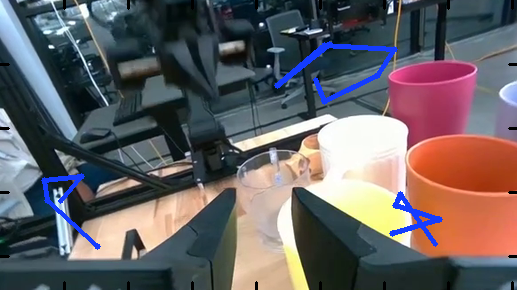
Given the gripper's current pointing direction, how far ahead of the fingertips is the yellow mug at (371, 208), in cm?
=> about 8.8 centimeters
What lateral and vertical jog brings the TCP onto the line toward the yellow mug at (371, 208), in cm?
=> right by 8.7 centimeters / down by 6.0 centimeters
